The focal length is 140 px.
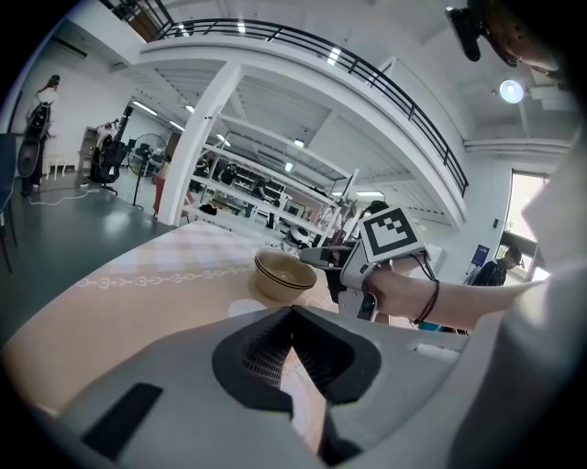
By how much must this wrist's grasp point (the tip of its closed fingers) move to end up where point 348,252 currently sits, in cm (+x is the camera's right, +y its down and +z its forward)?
(7.3, -3.0, 8.0)

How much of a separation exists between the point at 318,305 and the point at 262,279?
135 millimetres

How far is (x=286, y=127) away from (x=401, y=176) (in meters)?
2.84

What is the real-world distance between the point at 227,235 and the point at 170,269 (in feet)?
0.74

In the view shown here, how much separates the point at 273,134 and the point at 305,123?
5.200 ft

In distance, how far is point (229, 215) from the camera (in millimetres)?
2094

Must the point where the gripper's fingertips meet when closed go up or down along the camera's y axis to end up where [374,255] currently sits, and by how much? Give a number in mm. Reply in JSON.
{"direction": "up", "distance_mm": 31}

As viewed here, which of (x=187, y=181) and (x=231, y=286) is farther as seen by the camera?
(x=187, y=181)

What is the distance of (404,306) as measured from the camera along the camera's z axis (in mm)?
133

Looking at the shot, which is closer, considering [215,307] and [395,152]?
[215,307]

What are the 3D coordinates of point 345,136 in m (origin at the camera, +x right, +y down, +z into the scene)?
(1.039, -1.946, 2.255)

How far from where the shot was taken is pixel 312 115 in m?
2.10

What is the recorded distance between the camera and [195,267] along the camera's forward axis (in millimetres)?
210

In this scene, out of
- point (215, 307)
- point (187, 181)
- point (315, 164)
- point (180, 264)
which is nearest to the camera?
point (215, 307)

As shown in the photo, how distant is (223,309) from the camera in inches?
6.45

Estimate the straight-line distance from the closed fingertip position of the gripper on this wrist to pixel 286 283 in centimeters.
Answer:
9.2

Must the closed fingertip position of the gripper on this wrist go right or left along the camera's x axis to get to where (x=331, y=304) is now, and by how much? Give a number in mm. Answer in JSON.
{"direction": "right", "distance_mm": 80}

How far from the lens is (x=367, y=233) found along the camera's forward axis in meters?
0.16

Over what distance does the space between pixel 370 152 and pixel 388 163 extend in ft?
1.48

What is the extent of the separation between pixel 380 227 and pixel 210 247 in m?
0.33

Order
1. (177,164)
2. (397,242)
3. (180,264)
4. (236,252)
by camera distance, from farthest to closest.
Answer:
1. (177,164)
2. (236,252)
3. (180,264)
4. (397,242)

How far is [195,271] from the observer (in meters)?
0.20

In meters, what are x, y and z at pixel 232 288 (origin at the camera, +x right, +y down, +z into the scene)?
(-0.097, 0.086, 0.210)

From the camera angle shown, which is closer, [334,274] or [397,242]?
[397,242]

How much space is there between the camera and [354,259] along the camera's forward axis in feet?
0.53

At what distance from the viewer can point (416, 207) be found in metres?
3.22

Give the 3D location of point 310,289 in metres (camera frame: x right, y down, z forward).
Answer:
(0.044, 0.127, 0.311)
